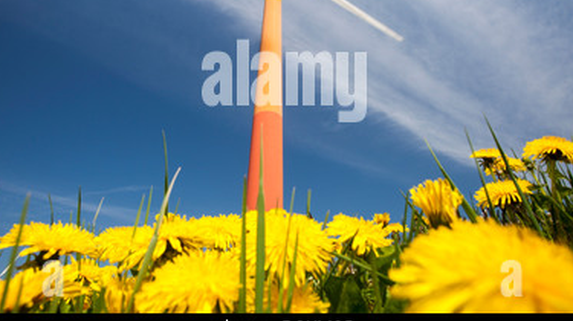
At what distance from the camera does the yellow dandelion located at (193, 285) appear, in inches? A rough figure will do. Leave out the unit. 7
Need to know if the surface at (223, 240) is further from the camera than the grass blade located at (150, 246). yes
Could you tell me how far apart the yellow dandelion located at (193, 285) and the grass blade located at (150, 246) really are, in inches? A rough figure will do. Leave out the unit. 1
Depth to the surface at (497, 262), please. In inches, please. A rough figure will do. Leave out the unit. 6
